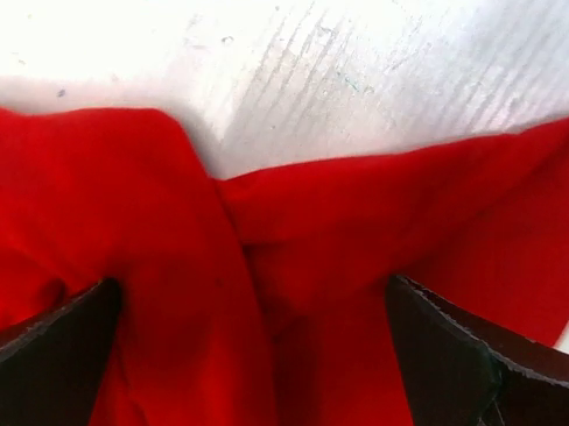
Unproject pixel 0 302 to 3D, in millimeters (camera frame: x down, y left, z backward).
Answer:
(27, 87, -136)

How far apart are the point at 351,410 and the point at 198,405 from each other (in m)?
0.056

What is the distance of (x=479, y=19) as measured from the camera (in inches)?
5.10

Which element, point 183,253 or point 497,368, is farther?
point 183,253

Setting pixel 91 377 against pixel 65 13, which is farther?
pixel 65 13

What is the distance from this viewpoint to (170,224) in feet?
0.432

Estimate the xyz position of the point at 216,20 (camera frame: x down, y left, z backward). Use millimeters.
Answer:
(-61, 22, -142)

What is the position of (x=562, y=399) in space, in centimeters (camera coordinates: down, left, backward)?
(2.5, -3.7, -6.1)

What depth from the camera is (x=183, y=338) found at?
0.137m

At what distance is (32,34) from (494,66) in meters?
0.152

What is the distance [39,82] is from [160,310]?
0.094 meters

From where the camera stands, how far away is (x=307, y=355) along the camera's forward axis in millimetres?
159

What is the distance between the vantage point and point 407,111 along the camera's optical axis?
0.140 meters

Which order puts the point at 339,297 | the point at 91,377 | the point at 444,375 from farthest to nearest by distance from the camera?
1. the point at 339,297
2. the point at 91,377
3. the point at 444,375

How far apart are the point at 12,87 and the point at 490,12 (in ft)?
0.528

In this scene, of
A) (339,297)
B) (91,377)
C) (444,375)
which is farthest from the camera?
(339,297)

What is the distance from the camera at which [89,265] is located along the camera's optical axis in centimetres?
13.0

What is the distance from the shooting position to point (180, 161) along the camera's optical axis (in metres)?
0.136

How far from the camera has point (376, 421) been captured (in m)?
0.162

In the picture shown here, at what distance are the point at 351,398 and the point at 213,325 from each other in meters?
0.060

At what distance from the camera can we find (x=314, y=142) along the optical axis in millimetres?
147

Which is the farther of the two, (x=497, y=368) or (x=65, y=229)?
(x=65, y=229)
